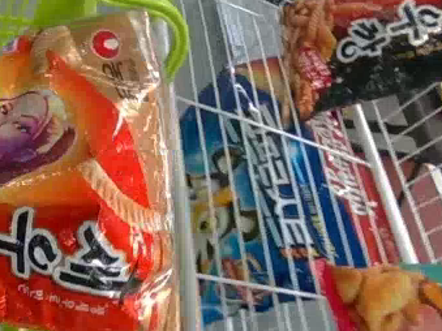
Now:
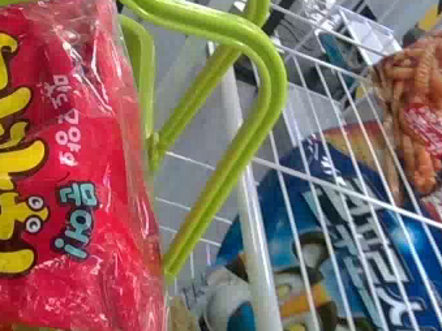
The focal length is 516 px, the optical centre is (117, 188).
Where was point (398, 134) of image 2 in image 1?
[292, 71]
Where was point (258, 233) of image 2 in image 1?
[178, 156]
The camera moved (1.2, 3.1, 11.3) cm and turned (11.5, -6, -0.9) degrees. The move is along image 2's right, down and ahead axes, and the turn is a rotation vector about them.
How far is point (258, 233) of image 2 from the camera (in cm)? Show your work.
In image 1: (178, 156)
Lens distortion: small
Without the rotation = (178, 156) rotated by (-11.5, 6, 0.9) degrees = (234, 262)
Shift in y = 262 - 233 = 29 px
Pixels from centre = 262 - 188 = 74 px
Depth = (focal length × move down - pixels from centre × move ahead) / shift = (516 × 3.1 - 74 × 11.3) / 29 = (1599.6 - 836.2) / 29 = 763.4 / 29 = 26.3 cm
